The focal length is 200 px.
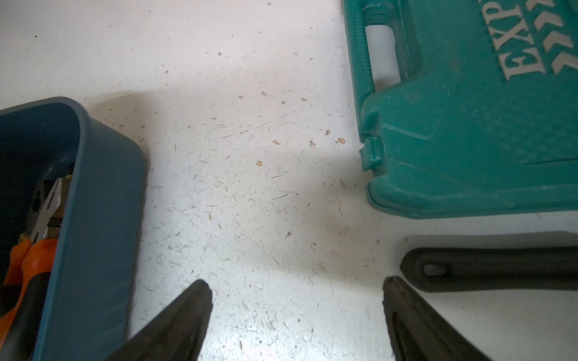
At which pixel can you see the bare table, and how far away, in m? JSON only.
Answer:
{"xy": [250, 187], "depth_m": 0.189}

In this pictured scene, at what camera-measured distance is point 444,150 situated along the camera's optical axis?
11.2 cm

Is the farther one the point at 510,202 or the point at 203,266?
the point at 203,266

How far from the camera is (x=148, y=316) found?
0.595ft

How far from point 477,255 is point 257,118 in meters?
0.20

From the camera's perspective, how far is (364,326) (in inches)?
5.75

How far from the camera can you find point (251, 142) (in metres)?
0.20

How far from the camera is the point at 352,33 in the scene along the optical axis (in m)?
0.16

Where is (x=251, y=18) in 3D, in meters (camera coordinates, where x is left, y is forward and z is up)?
(0.049, 0.241, 0.177)

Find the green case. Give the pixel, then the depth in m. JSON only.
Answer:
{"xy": [469, 140], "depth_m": 0.111}

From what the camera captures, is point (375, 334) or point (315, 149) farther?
point (315, 149)

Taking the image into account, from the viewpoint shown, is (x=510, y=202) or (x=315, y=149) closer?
(x=510, y=202)

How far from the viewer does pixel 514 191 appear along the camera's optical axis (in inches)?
4.01

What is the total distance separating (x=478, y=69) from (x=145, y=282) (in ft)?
0.98

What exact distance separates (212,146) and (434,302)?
0.731 feet

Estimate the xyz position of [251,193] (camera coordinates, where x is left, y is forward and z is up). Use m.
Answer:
(0.038, 0.187, -0.013)

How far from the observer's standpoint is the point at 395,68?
186mm

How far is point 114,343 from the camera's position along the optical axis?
0.543 feet

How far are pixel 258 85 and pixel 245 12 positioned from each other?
104 millimetres
